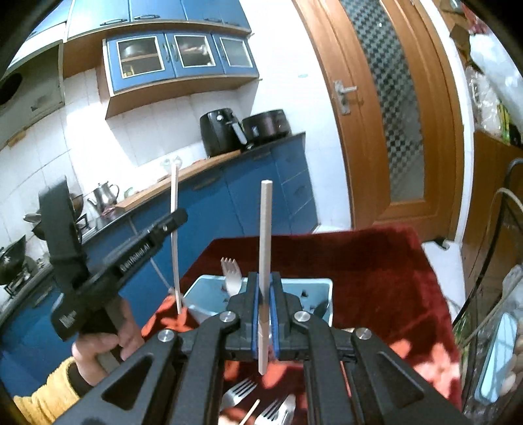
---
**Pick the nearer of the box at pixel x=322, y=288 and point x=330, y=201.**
The box at pixel x=322, y=288.

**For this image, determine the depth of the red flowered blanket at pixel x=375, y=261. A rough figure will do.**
35 centimetres.

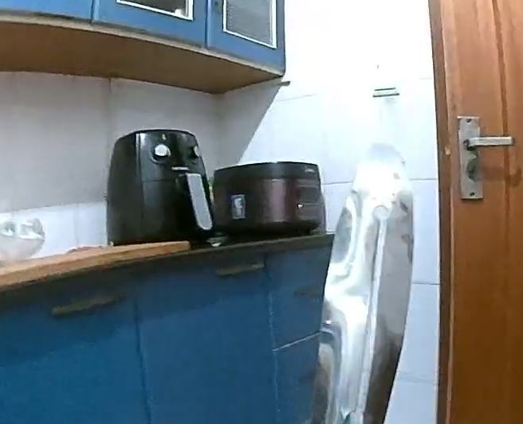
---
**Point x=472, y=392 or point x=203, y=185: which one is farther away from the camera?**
Point x=203, y=185.

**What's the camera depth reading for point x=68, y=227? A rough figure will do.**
129 centimetres.

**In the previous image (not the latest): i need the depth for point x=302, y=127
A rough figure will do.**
131 centimetres.

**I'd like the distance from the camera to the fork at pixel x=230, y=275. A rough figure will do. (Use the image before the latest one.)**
26 centimetres.

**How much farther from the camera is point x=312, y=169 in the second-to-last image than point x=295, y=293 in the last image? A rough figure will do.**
23 centimetres.

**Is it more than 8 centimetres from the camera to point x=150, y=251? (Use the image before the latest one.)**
Yes.

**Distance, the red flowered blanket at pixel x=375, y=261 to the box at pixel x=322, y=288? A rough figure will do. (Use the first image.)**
20 centimetres.

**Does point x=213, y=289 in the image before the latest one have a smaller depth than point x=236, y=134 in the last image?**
Yes.

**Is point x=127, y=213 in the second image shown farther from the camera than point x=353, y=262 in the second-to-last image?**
Yes.

